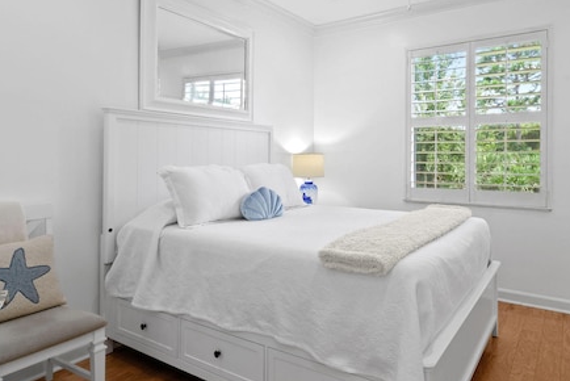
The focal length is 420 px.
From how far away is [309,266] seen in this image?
6.05 ft

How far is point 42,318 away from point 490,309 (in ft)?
8.12

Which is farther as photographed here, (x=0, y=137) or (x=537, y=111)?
(x=537, y=111)

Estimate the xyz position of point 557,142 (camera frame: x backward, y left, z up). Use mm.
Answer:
(-3194, -2190, 384)

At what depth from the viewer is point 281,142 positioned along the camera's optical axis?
4.29 m

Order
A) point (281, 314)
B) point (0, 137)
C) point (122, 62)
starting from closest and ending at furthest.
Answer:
point (281, 314)
point (0, 137)
point (122, 62)

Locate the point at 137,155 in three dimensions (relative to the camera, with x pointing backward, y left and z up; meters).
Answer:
(-2.90, 0.97, 0.24)

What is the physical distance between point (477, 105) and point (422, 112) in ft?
1.71

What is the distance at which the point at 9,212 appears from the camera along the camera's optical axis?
7.45ft

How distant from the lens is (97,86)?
9.03 feet

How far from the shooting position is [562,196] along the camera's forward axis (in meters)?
3.20

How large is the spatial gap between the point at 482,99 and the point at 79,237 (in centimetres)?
326

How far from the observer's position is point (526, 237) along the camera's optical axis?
3.38m

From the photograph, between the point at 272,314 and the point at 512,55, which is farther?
the point at 512,55

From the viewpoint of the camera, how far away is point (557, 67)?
316cm

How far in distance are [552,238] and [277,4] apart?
125 inches

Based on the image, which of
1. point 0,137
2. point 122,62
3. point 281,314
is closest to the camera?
point 281,314

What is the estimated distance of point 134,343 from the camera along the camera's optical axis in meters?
2.65

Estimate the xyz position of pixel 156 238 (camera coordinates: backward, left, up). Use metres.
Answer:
(-2.47, 0.71, -0.26)

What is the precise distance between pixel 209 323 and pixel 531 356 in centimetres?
196

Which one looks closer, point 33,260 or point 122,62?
point 33,260

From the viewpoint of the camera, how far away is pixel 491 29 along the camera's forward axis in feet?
11.3

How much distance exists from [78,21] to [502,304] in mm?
3746
